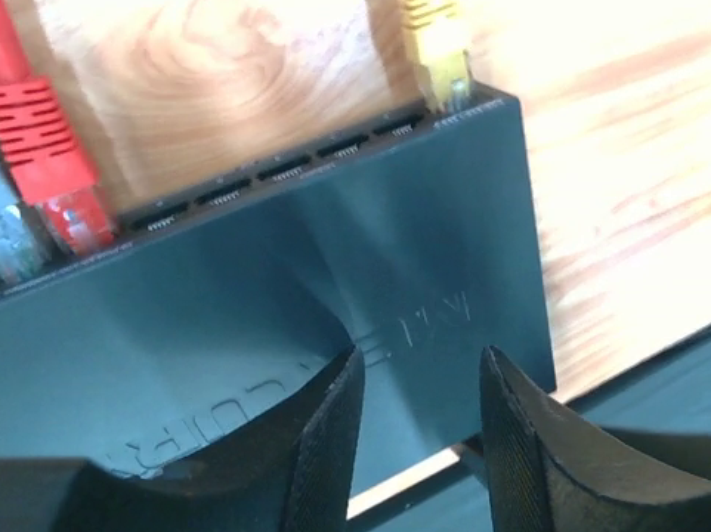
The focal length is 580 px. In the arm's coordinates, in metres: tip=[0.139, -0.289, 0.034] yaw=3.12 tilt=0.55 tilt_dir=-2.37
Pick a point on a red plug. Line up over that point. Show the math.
Red plug: pixel (52, 169)
Spot straight below the gripper: (407, 348)
Gap right in the image ~ -0.070 m
Gap up in the image ~ 0.056 m
Image right, in the arm's axes = (cos(yaw), sin(yaw)) = (cos(3.12), sin(3.12)) = (-1.000, 0.022)
Image up, in the arm's axes = (-sin(yaw), cos(yaw)) = (-0.022, -1.000)
Move = gap right * image right + gap up * image up = -0.070 * (-1.000, 0.022) + 0.056 * (-0.022, -1.000) = (0.069, -0.058) m
New position = tip + move = (0.139, -0.289) + (0.069, -0.058) = (0.208, -0.347) m
Length of the move = sqrt(0.069**2 + (-0.058)**2) = 0.090 m
Already lined up (within 0.02 m)? 0.090 >= 0.02, so no
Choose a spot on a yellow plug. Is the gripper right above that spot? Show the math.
Yellow plug: pixel (433, 27)
Spot straight below the gripper: (407, 348)
Gap right in the image ~ 0.008 m
Gap up in the image ~ 0.079 m
Image right, in the arm's axes = (cos(yaw), sin(yaw)) = (cos(3.12), sin(3.12)) = (-1.000, 0.022)
Image up, in the arm's axes = (-sin(yaw), cos(yaw)) = (-0.022, -1.000)
Move = gap right * image right + gap up * image up = 0.008 * (-1.000, 0.022) + 0.079 * (-0.022, -1.000) = (-0.010, -0.079) m
New position = tip + move = (0.139, -0.289) + (-0.010, -0.079) = (0.129, -0.368) m
Length of the move = sqrt((-0.010)**2 + (-0.079)**2) = 0.080 m
Lined up (within 0.02 m)? 0.080 >= 0.02, so no
